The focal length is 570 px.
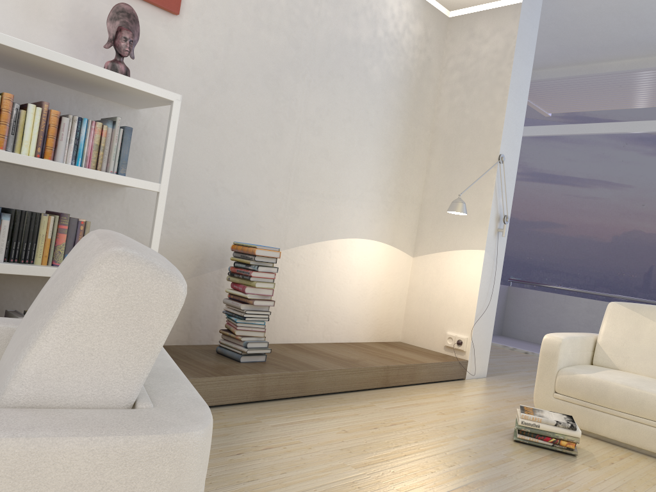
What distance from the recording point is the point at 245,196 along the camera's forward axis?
380 centimetres

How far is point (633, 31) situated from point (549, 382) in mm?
4122

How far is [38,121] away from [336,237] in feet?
8.01

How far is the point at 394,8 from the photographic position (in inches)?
184

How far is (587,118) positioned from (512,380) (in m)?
8.09

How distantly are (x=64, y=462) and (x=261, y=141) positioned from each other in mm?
3216

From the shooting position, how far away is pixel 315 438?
8.82 ft

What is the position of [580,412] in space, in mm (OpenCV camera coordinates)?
(1565, 1030, 3518)

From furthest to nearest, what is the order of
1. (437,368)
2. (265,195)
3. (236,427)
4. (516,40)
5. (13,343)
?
(516,40) → (437,368) → (265,195) → (236,427) → (13,343)

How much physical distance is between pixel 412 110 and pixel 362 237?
1.24 metres

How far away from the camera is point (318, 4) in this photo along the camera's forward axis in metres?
4.08

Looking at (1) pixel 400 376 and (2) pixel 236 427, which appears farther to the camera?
(1) pixel 400 376

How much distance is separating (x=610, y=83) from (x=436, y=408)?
18.0ft

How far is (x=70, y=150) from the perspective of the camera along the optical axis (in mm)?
2582

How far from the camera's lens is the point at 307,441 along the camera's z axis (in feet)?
8.66

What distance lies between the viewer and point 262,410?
3.00 meters

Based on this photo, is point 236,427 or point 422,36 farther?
point 422,36

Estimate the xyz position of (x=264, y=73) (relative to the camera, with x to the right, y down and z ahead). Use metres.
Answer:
(-0.43, -1.15, 3.81)

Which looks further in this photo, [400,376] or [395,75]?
[395,75]

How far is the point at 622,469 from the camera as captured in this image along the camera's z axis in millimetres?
2936

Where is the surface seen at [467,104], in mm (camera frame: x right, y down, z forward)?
(1230, -1241, 4992)

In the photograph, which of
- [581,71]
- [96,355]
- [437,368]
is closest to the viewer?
[96,355]

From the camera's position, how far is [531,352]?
22.9 feet
